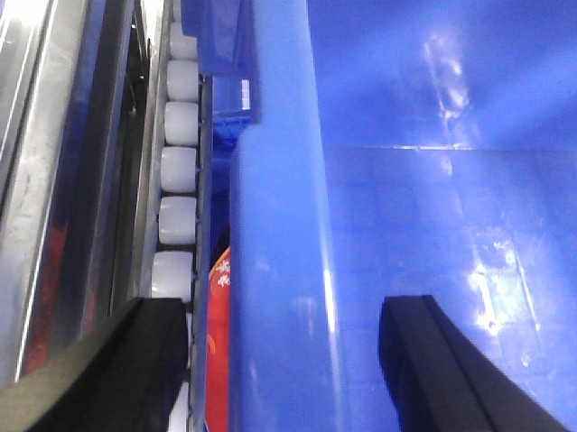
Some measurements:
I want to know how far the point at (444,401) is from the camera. Roughly 76 millimetres from the viewpoint.
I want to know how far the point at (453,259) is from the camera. Roughly 295 millimetres from the viewpoint.
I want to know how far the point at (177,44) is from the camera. Roughly 323 millimetres from the viewpoint.
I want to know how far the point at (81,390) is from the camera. Roughly 75 millimetres from the viewpoint.
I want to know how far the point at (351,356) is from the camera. Roughly 267 millimetres from the viewpoint.
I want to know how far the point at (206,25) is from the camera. Roughly 201 millimetres from the viewpoint.
